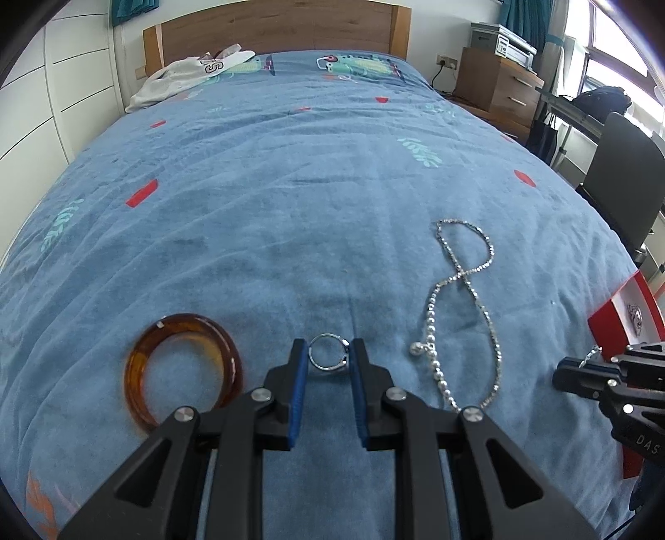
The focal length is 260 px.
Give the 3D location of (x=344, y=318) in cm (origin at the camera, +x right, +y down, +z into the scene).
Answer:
(0.8, 2.2, 14.0)

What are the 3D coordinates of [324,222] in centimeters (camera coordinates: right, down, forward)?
(-0.3, -4.2, 18.5)

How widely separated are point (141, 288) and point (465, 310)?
0.219m

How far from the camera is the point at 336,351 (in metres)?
0.130

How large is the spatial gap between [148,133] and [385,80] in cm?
90.0

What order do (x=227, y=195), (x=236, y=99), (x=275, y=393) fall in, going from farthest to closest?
(x=236, y=99), (x=227, y=195), (x=275, y=393)

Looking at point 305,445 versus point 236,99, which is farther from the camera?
point 236,99

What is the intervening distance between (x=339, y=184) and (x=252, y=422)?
20.3cm

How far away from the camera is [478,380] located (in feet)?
0.390

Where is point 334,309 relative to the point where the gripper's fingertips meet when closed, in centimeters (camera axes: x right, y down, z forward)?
(0.3, -1.8, 1.3)

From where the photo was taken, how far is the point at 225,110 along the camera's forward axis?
41.2 centimetres

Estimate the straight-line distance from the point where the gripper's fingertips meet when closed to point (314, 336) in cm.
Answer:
0.9

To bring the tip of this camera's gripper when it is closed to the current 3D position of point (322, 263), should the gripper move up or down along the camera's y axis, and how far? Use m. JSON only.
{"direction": "up", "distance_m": 0.045}

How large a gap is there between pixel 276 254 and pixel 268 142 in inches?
7.87

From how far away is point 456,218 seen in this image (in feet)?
0.668

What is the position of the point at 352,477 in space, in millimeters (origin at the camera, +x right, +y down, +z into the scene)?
(11, 92, 92)

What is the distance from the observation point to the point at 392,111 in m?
0.432

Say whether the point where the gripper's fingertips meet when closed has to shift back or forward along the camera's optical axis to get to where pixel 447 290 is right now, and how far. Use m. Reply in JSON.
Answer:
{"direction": "forward", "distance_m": 0.024}

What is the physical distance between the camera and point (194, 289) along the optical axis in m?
0.146

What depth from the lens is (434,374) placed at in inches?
4.81

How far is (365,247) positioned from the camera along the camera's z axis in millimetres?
172

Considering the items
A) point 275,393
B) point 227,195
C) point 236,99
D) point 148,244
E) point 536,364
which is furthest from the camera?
point 236,99

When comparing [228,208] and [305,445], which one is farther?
[228,208]

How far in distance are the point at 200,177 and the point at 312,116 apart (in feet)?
0.766

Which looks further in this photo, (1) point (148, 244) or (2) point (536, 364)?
(1) point (148, 244)

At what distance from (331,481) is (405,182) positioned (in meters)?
0.248

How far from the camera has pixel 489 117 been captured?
111.6cm
